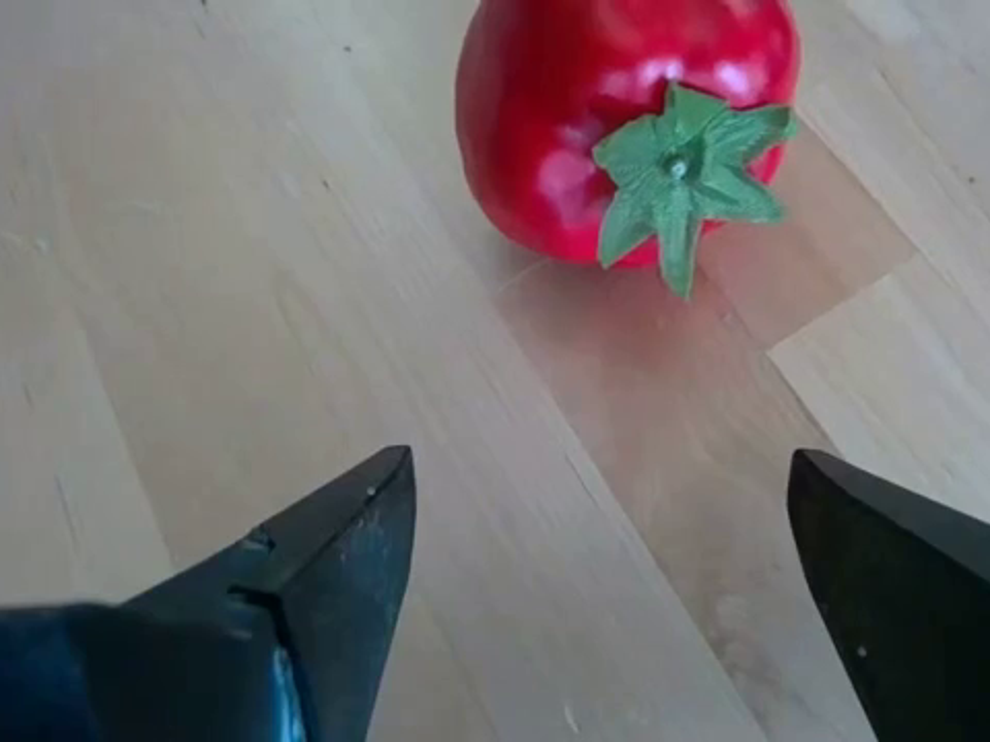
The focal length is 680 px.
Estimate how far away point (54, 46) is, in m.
0.203
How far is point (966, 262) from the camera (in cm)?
16.1
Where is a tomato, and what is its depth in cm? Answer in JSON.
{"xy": [623, 93], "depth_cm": 12.1}
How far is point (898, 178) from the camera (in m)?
0.169
